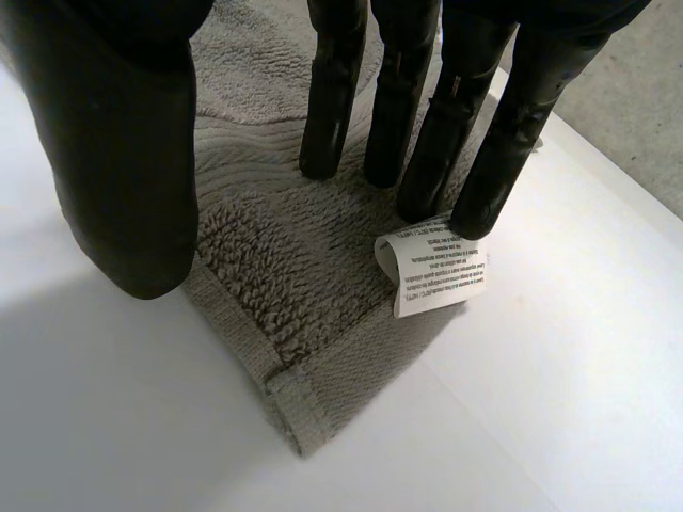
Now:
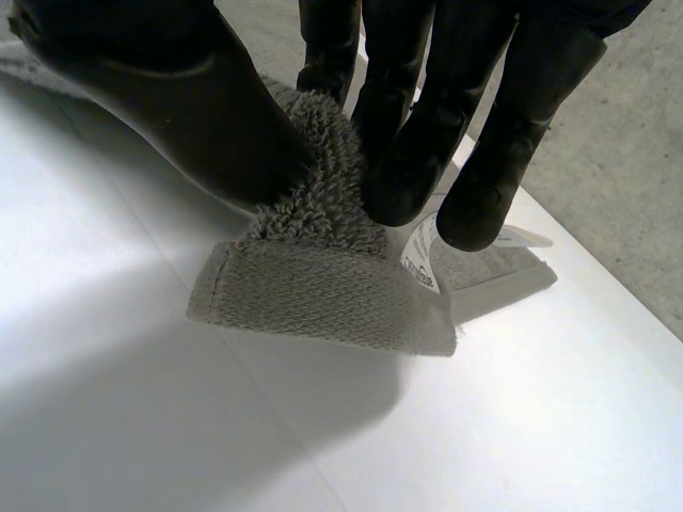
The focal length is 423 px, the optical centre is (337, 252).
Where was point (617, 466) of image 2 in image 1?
[634, 309]
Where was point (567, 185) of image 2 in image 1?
[577, 84]
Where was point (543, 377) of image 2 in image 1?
[556, 230]
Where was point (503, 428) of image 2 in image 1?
[515, 259]
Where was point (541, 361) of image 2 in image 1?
[554, 219]
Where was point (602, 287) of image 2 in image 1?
[617, 181]
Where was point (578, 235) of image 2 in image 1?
[591, 136]
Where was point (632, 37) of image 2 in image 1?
out of view
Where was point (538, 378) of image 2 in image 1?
[551, 230]
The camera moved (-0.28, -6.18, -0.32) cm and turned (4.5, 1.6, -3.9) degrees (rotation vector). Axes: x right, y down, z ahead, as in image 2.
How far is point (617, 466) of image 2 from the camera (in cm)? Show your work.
In image 1: (634, 309)
Lens distortion: small
Corrected for the turn = (634, 309) rotated by (-4.5, -1.6, 3.9) degrees = (615, 362)
Shift in y = 362 - 466 = -104 px
Pixels from centre = 362 - 252 = 110 px
Depth = (focal length × move down - pixels from centre × move ahead) / shift = (423 × (-6.18) - 110 × (-0.32)) / (-104) = (-2614.14 - (-35.2)) / (-104) = -2578.94 / (-104) = 24.8 cm
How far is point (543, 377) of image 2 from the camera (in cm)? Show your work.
In image 1: (556, 230)
Lens distortion: small
Corrected for the turn = (556, 230) rotated by (-4.5, -1.6, 3.9) degrees = (541, 278)
Shift in y = 278 - 377 = -99 px
Pixels from centre = 278 - 252 = 26 px
Depth = (focal length × move down - pixels from centre × move ahead) / shift = (423 × (-6.18) - 26 × (-0.32)) / (-99) = (-2614.14 - (-8.32)) / (-99) = -2605.82 / (-99) = 26.3 cm
